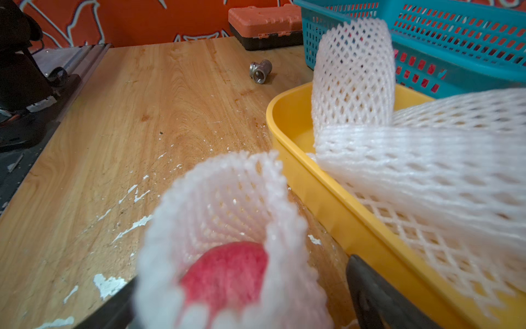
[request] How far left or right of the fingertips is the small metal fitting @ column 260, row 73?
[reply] 0.3 centimetres right
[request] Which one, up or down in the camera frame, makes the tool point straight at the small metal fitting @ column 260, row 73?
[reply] up
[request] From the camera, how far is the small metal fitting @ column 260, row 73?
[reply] about 34.6 centimetres
